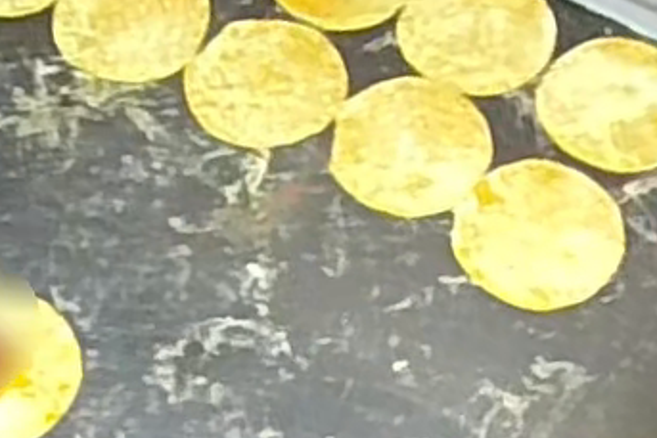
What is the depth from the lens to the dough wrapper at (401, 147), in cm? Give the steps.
Edges: (331, 147), (493, 147)
Actual size parallel to the image plane: about 8.4 cm
Size in pixels = 493 - 331 = 162 px
Focal length: about 1170 px
Distance from the camera = focal length * actual size / size in pixels = 1170 * 8.4 / 162 = 60.7 cm
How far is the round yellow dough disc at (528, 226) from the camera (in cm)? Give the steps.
Edges: (449, 237), (626, 237)
Actual size parallel to the image plane: about 8.9 cm
Size in pixels = 626 - 449 = 177 px
Distance from the camera = focal length * actual size / size in pixels = 1170 * 8.9 / 177 = 58.8 cm
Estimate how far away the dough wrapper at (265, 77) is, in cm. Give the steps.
Edges: (182, 85), (348, 85)
Actual size parallel to the image plane: about 8.8 cm
Size in pixels = 348 - 182 = 166 px
Distance from the camera = focal length * actual size / size in pixels = 1170 * 8.8 / 166 = 62.0 cm
